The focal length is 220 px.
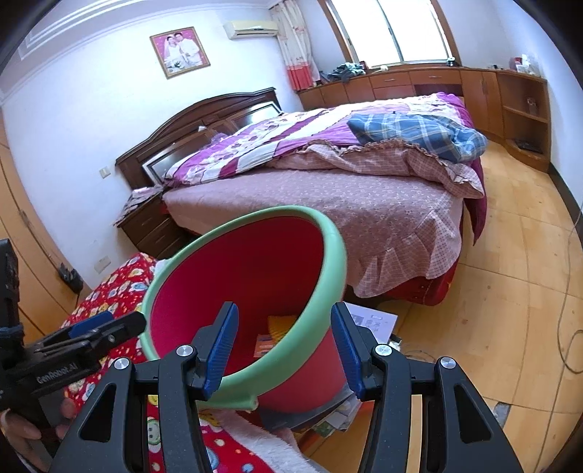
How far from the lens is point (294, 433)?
277 millimetres

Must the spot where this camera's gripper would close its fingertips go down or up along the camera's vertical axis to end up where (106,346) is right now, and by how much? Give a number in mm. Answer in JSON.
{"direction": "down", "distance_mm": 29}

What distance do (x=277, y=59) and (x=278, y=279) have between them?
339.0 centimetres

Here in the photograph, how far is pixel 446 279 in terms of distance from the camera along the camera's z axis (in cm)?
49.2

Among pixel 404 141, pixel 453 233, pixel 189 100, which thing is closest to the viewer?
pixel 453 233

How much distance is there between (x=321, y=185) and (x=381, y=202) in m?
0.211

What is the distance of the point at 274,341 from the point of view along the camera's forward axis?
0.366 meters

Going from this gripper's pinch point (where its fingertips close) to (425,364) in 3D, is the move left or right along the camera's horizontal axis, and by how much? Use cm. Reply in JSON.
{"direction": "right", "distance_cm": 5.7}

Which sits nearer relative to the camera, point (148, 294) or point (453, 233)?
point (148, 294)

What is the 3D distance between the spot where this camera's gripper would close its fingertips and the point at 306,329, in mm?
26

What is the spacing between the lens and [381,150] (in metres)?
0.476

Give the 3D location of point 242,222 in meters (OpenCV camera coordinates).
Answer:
(-0.064, -0.038, 0.320)

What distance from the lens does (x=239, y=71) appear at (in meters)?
2.062

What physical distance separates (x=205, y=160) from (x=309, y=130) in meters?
0.848

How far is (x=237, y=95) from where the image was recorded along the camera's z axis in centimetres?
212.1

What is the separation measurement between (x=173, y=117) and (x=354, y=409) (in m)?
2.431

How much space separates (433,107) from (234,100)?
6.896ft

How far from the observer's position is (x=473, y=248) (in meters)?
0.736

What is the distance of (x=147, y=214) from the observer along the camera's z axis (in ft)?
5.030

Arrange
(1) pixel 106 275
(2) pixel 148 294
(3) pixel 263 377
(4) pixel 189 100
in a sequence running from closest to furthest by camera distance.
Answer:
1. (3) pixel 263 377
2. (2) pixel 148 294
3. (1) pixel 106 275
4. (4) pixel 189 100

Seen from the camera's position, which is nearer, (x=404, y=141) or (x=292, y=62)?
(x=404, y=141)

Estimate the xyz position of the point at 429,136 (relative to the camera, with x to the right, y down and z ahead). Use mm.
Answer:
(308, -243, 367)

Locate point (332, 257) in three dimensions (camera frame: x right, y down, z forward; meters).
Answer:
(0.036, 0.006, 0.176)

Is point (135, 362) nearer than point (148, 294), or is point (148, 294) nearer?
point (135, 362)

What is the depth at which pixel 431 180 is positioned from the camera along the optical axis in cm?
41.4

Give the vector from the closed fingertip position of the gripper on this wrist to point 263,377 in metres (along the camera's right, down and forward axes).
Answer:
(-0.016, 0.051, 0.006)

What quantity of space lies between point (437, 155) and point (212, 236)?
1.500 feet
